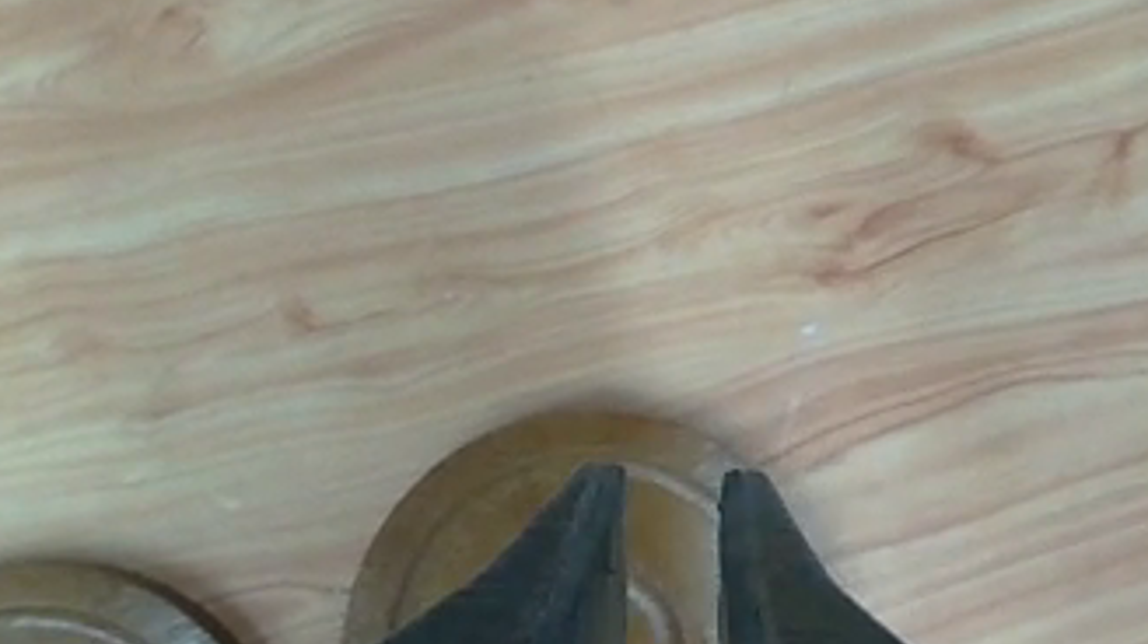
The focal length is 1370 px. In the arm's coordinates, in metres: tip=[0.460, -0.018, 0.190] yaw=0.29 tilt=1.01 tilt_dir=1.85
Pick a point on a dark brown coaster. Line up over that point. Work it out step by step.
Dark brown coaster: pixel (19, 642)
Where the gripper would land: (677, 515)
Error right in the image ≈ -0.147 m
Error up in the image ≈ -0.029 m
Image right, in the arm's axes = (cos(yaw), sin(yaw)) = (cos(0.29), sin(0.29)) = (0.958, 0.286)
Image up, in the arm's axes = (-sin(yaw), cos(yaw)) = (-0.286, 0.958)
Move = error right * image right + error up * image up = -0.147 * (0.958, 0.286) + (-0.029) * (-0.286, 0.958) = (-0.133, -0.070) m
Target = tip + move = (0.460, -0.018) + (-0.133, -0.070) = (0.327, -0.088) m
Length of the move = sqrt((-0.133)^2 + (-0.070)^2) = 0.150 m
Lined up to begin with (within 0.02 m)? 0.150 >= 0.02, so no
